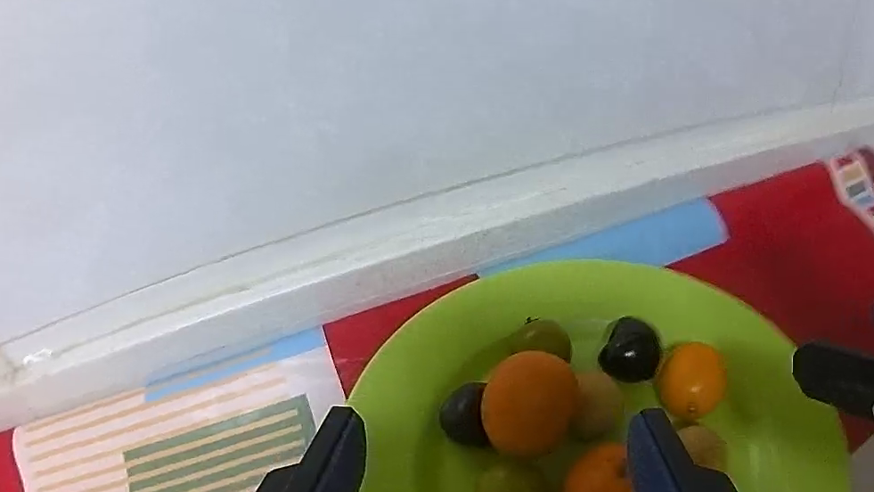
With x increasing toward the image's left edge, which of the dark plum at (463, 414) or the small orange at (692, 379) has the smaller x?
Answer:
The small orange.
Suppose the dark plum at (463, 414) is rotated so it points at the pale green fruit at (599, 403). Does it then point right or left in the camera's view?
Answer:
Right.
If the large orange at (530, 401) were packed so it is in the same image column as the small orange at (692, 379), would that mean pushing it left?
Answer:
No.
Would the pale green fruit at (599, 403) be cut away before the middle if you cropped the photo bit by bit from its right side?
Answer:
Yes.
